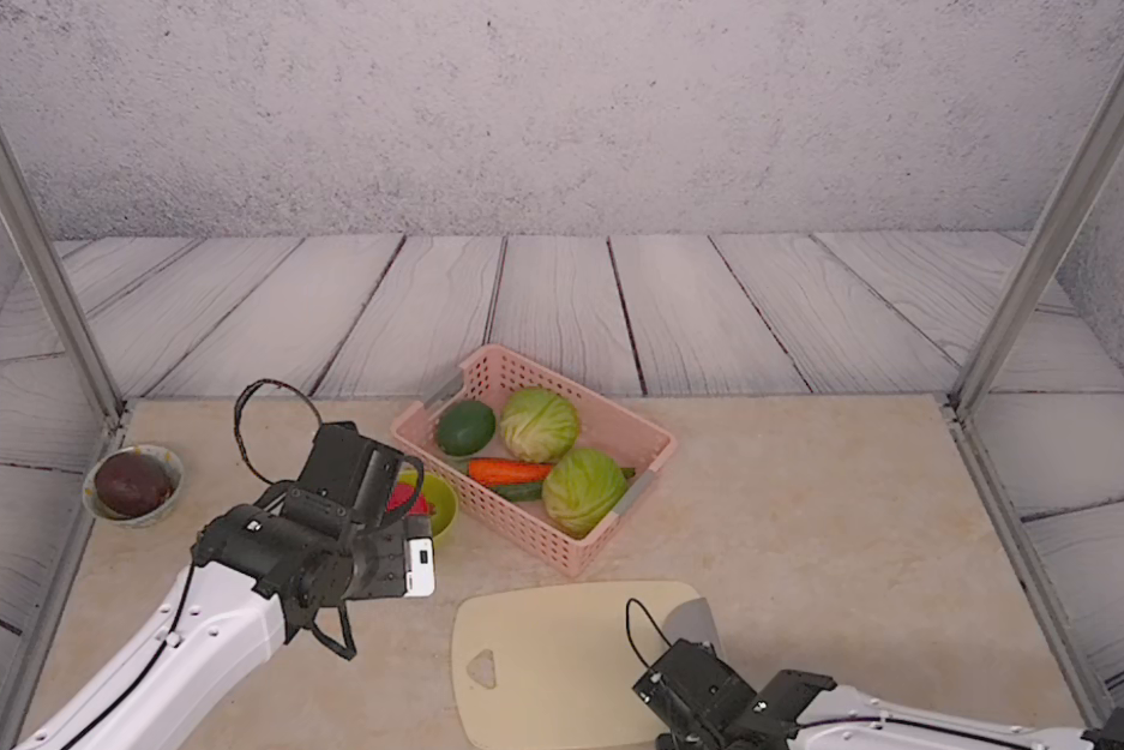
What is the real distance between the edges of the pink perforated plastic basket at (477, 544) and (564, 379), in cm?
24.3
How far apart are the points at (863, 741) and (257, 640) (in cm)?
38.4
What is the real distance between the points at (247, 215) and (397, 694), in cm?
57.6
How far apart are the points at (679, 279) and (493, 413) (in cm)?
28.6
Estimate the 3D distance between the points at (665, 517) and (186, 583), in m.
0.708
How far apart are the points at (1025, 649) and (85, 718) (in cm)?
95.5
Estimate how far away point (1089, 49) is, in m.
0.918
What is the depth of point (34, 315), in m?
1.112
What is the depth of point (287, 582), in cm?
54.7
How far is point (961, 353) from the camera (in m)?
1.219
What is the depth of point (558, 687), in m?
0.951
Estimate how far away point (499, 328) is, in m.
1.181
